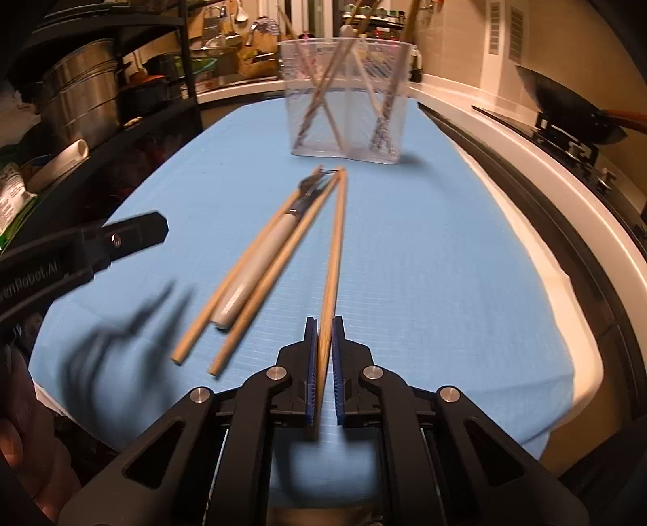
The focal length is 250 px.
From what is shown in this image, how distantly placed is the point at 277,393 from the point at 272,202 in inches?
7.13

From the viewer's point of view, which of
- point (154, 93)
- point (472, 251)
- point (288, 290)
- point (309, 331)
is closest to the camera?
point (309, 331)

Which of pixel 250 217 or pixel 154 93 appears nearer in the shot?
pixel 250 217

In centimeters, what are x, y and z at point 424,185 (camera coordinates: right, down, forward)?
(11.0, -8.6, 24.4)

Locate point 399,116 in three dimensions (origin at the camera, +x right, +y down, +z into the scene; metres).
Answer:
(0.088, -0.172, 0.242)

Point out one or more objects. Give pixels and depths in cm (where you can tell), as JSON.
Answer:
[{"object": "fork", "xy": [275, 243], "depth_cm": 16.7}, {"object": "clear plastic holder", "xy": [348, 97]}, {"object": "blue mat", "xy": [425, 263], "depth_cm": 16.5}]

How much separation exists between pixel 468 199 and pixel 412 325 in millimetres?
175

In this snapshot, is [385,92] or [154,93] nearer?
[385,92]

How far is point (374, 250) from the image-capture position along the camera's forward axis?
0.175m

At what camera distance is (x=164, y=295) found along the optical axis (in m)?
0.148

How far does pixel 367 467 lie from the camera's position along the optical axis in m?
0.081

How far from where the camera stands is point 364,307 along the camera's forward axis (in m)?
0.142

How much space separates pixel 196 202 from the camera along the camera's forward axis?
231 millimetres

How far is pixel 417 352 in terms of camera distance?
121 millimetres

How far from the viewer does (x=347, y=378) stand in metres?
0.079

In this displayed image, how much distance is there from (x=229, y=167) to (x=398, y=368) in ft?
0.967

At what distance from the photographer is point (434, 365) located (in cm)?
11.4

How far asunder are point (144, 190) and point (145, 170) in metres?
0.536
